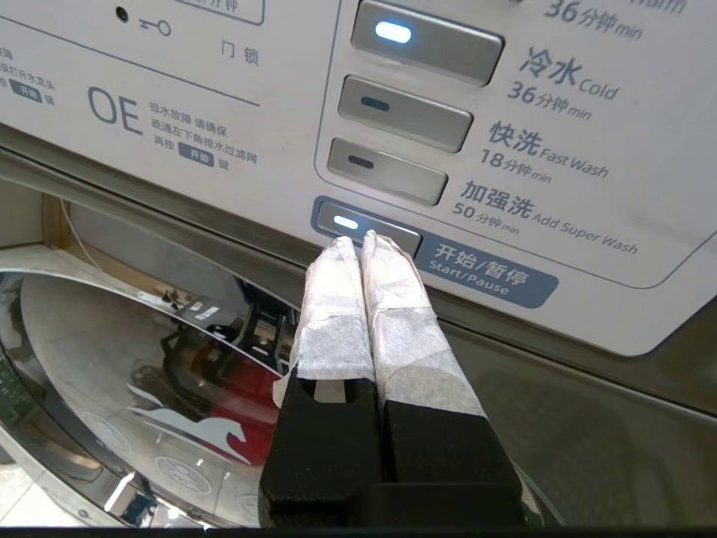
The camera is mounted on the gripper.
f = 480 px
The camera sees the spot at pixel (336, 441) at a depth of 76 mm.
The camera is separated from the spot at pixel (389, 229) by 153 mm.
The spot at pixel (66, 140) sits 159 mm from the camera.
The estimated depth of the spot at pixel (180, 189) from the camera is 159 mm.
